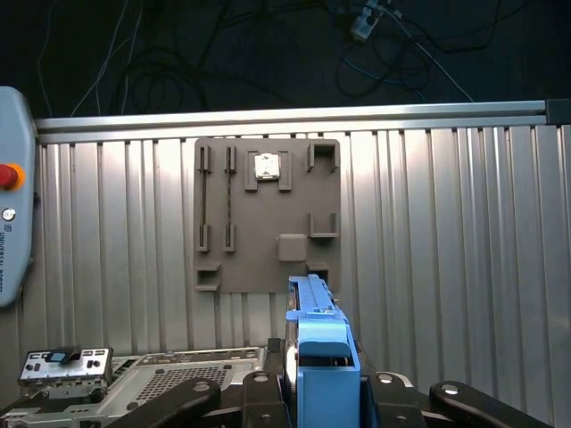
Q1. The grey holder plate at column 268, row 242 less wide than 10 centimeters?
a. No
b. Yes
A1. a

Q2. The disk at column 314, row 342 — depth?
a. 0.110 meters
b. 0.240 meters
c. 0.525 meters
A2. a

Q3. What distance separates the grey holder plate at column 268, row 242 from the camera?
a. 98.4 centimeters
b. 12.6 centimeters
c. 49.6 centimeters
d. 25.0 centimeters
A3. c

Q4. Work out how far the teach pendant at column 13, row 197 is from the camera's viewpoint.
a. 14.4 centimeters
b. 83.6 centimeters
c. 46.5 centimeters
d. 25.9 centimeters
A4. c

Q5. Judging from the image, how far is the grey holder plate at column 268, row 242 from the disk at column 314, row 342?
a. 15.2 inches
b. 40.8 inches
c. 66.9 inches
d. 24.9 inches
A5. a

